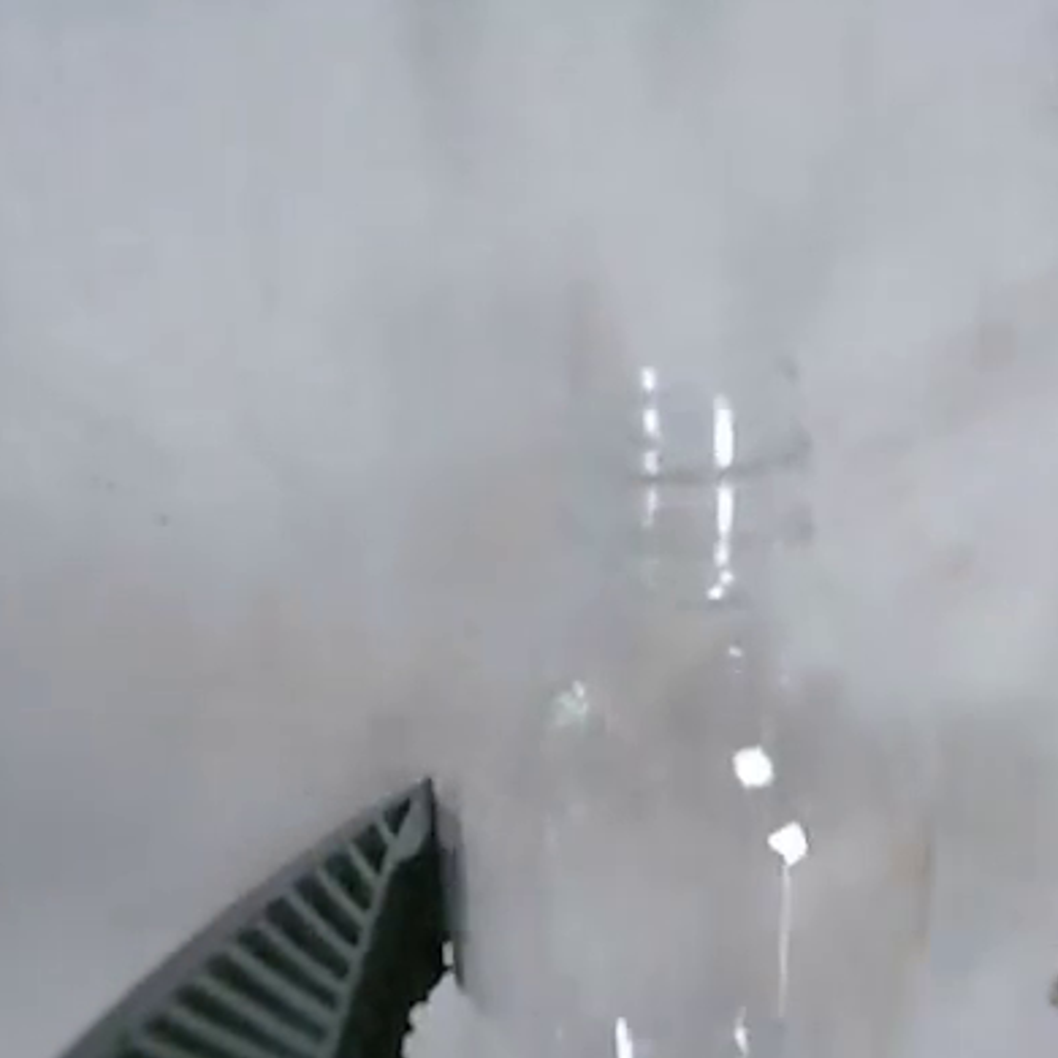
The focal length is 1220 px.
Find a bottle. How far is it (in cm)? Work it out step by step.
Pixel: (698, 850)
Edge pixels: (473, 823), (918, 823)
Size in pixels = 918 - 473 = 445 px
Actual size ≈ 4.7 cm
Depth = focal length * actual size / size in pixels = 1220 * 4.7 / 445 = 12.9 cm
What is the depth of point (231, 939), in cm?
10.2
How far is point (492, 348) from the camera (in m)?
0.116
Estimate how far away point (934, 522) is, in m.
0.120
